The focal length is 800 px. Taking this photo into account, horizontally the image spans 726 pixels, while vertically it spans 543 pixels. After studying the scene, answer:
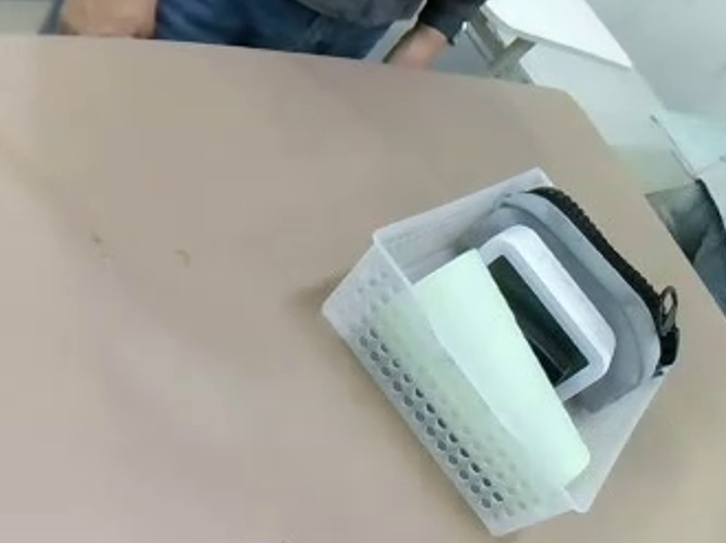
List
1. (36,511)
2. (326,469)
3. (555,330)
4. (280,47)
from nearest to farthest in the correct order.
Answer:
(36,511)
(326,469)
(555,330)
(280,47)

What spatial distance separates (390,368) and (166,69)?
27.3cm

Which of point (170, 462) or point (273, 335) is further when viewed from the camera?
point (273, 335)

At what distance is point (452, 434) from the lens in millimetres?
488

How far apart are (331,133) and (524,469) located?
1.082 ft

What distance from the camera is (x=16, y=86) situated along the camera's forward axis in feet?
1.517

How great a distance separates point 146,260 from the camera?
1.495ft

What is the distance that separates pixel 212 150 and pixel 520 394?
0.880 feet

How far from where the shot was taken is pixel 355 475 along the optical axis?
0.459m

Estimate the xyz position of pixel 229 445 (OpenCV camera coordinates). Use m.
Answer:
(-0.072, 0.092, 0.417)

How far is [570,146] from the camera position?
3.274ft

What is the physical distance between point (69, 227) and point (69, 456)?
0.453ft

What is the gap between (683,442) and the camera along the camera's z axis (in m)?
0.737

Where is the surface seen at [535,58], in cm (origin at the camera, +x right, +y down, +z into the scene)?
(29.4, -37.5, 133.6)

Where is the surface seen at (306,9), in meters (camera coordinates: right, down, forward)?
(-0.057, -0.251, 0.740)

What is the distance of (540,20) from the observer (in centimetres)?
135.1

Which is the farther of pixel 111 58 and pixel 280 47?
pixel 280 47

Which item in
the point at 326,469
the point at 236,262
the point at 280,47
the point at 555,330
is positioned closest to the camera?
the point at 326,469

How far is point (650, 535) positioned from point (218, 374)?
15.68 inches

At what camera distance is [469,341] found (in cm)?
50.4

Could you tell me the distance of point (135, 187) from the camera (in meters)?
0.480

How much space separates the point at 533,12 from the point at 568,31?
10.5 centimetres

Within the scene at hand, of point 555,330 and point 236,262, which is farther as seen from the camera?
point 555,330
